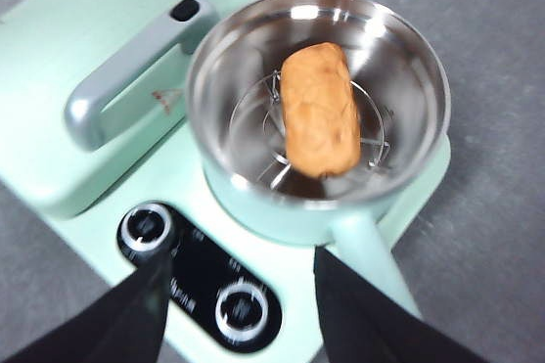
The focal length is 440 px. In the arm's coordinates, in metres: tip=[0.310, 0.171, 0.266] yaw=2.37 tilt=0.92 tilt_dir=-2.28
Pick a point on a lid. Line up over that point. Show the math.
Lid: pixel (9, 82)
Spot straight below the gripper: (259, 354)
Offset right in the picture ≈ -0.184 m
Offset up in the picture ≈ 0.182 m
Picture right, in the arm's axes = (cos(yaw), sin(yaw)) = (cos(2.37), sin(2.37)) = (-0.717, 0.697)
Picture up, in the arm's axes = (-sin(yaw), cos(yaw)) = (-0.697, -0.717)
Move = offset right × picture right + offset up × picture up = -0.184 × (-0.717, 0.697) + 0.182 × (-0.697, -0.717) = (0.005, -0.259) m
New position = tip + move = (0.310, 0.171) + (0.005, -0.259) = (0.315, -0.088) m
Length of the move = √(0.005² + (-0.259)²) = 0.259 m
Lined up to begin with (within 0.02 m)? 0.259 ≥ 0.02, so no
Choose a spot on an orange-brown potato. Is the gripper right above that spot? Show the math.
Orange-brown potato: pixel (320, 109)
Spot straight below the gripper: (259, 354)
Offset right in the picture ≈ 0.040 m
Offset up in the picture ≈ 0.122 m
Picture right, in the arm's axes = (cos(yaw), sin(yaw)) = (cos(2.37), sin(2.37)) = (-0.717, 0.697)
Picture up, in the arm's axes = (-sin(yaw), cos(yaw)) = (-0.697, -0.717)
Move = offset right × picture right + offset up × picture up = 0.040 × (-0.717, 0.697) + 0.122 × (-0.697, -0.717) = (-0.114, -0.060) m
New position = tip + move = (0.310, 0.171) + (-0.114, -0.060) = (0.196, 0.111) m
Length of the move = √((-0.114)² + (-0.060)²) = 0.129 m
Lined up (within 0.02 m)? 0.129 ≥ 0.02, so no
